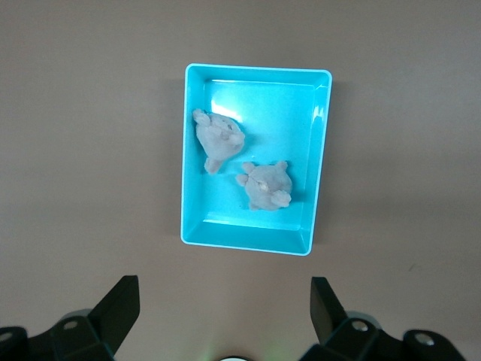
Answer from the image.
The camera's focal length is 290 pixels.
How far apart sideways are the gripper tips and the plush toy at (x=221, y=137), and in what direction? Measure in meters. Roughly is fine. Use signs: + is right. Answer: -0.03
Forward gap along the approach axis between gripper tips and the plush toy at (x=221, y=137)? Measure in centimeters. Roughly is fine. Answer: 37
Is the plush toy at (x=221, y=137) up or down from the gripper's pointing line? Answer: up
